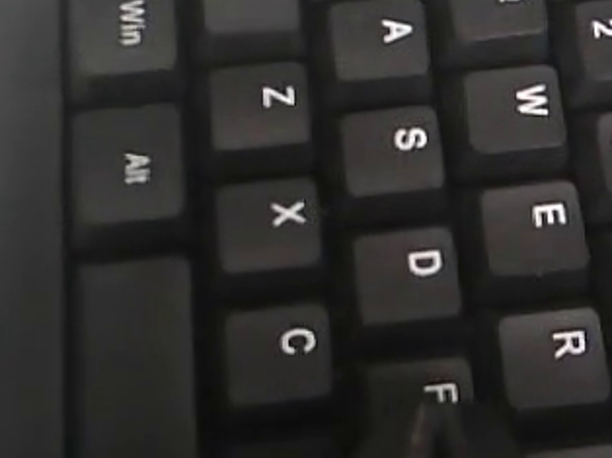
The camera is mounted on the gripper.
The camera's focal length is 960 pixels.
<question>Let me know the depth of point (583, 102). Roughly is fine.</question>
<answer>Roughly 14 cm</answer>
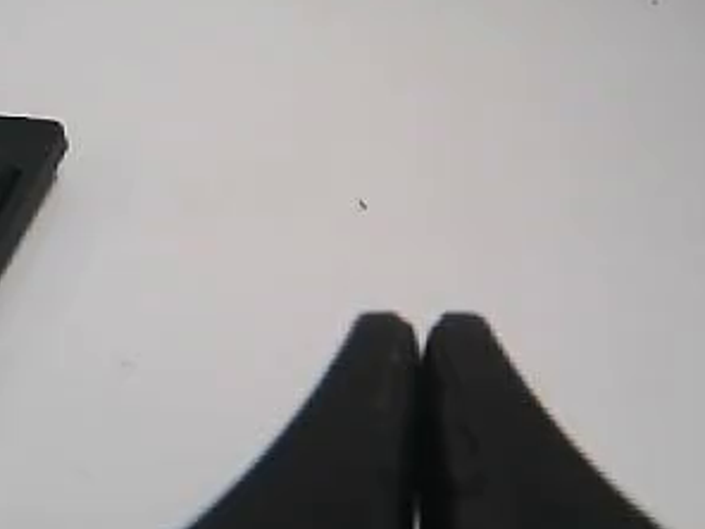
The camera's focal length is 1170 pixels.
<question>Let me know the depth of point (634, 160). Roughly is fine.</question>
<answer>Roughly 46 cm</answer>
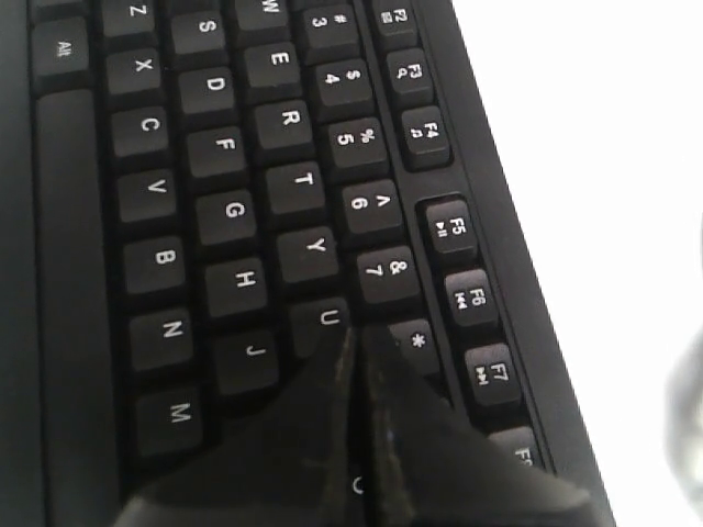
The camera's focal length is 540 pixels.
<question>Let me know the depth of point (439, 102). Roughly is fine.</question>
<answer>Roughly 16 cm</answer>
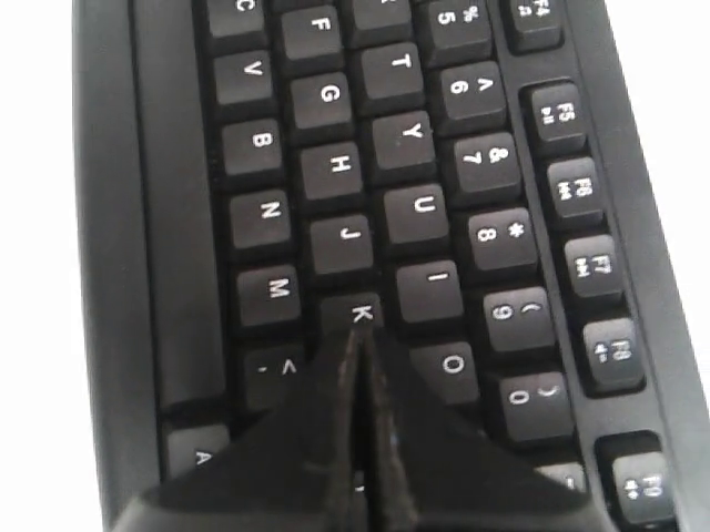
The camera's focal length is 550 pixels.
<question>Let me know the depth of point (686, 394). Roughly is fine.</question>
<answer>Roughly 12 cm</answer>
